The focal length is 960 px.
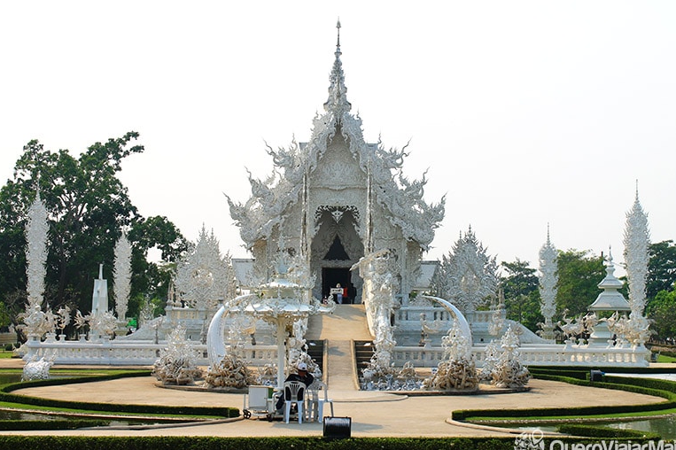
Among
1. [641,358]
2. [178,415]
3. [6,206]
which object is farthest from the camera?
[6,206]

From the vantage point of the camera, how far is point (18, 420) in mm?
13713

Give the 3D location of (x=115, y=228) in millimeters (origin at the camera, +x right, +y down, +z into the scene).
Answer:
(-10653, 191, 45778)

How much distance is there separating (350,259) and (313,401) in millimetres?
21831

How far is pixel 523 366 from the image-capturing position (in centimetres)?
2080

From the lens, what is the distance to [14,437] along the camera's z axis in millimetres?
11669

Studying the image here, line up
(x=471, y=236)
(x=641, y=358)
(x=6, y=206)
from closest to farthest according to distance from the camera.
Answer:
(x=641, y=358), (x=471, y=236), (x=6, y=206)

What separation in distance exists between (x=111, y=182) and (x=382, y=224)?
57.1ft

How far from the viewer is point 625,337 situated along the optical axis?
26.9 meters

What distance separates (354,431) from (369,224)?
19.3m

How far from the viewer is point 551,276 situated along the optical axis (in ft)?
135

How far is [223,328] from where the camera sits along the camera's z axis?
69.4 ft

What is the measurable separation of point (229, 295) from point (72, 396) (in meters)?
13.6

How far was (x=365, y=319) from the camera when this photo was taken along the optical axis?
94.5 feet

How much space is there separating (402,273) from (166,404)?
58.3 ft

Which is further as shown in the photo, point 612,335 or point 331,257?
point 331,257

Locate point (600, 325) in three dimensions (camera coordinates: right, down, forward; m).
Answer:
(8.45, 3.24, 30.83)

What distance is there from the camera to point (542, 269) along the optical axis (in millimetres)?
41556

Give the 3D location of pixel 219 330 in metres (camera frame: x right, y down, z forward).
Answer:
(-2.59, 2.31, 20.86)

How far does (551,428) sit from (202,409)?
5319 mm

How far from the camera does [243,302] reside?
18.3m

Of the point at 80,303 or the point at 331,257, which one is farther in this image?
the point at 80,303
